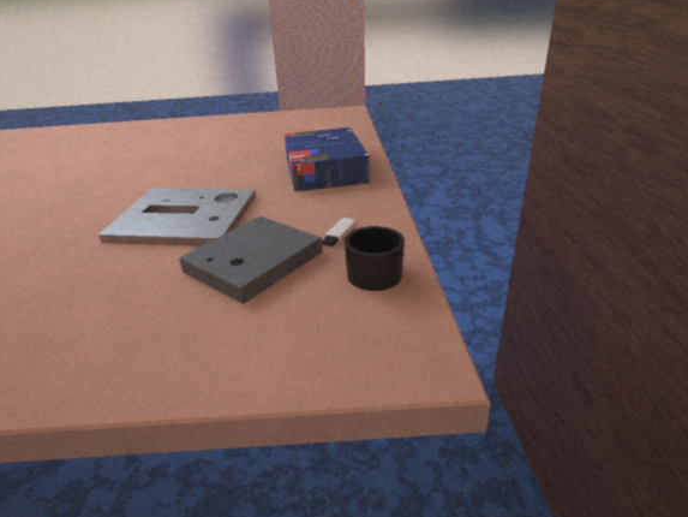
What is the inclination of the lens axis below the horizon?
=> 31 deg
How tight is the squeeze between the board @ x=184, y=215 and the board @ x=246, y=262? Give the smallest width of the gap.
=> 0.7 centimetres
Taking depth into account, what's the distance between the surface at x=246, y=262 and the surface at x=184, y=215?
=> 14.5 centimetres
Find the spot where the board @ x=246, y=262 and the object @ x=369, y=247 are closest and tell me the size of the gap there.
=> 3.9 centimetres
